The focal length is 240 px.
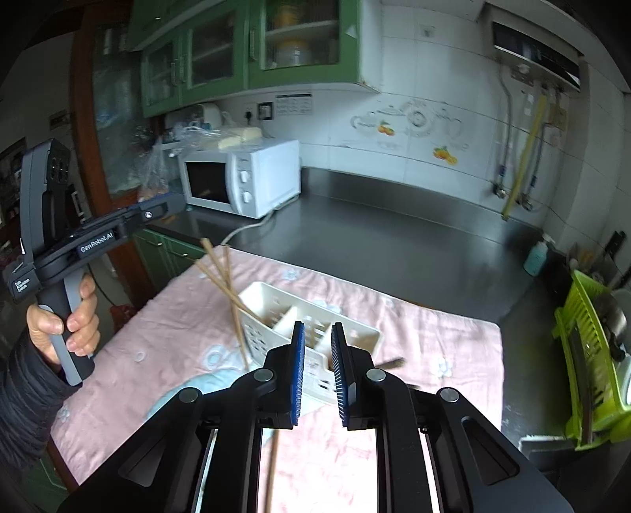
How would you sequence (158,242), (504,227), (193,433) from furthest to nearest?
(158,242)
(504,227)
(193,433)

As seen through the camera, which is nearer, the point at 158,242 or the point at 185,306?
the point at 185,306

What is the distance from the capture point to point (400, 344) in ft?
1.407

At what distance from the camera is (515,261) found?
0.688 m

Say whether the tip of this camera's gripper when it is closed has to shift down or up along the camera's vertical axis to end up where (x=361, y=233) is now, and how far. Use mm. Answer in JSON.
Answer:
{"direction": "up", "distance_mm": 152}

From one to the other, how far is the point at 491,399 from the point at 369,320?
30.3cm

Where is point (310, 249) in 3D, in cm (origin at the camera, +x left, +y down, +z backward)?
(1.3, -5.6, -69.6)

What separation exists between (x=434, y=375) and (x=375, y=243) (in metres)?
0.454

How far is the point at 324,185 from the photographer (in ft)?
3.347

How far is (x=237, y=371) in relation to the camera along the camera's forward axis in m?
0.381

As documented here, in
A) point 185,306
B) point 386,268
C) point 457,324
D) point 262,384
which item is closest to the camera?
point 262,384

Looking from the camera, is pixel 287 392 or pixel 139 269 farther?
pixel 139 269

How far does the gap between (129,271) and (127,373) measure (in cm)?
110.0

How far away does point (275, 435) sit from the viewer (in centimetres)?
29.3

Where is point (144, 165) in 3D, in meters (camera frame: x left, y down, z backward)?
(0.874, -0.526, -0.937)

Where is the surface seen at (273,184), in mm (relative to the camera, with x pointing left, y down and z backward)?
(150, -306, -838)

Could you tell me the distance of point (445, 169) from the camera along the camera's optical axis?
2.544ft

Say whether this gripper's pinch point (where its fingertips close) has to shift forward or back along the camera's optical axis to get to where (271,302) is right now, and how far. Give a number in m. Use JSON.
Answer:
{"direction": "forward", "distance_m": 0.230}

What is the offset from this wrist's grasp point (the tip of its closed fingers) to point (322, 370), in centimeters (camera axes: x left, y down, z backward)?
(-0.8, 9.0, -15.4)

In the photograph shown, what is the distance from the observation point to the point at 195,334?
0.434 metres

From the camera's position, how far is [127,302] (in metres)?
1.354

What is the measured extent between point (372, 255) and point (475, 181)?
0.544 metres

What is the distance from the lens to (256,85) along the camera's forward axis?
1.903 ft

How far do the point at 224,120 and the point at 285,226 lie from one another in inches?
26.12

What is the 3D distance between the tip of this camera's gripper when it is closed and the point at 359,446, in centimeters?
27.5

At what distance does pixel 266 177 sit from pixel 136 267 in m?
1.008
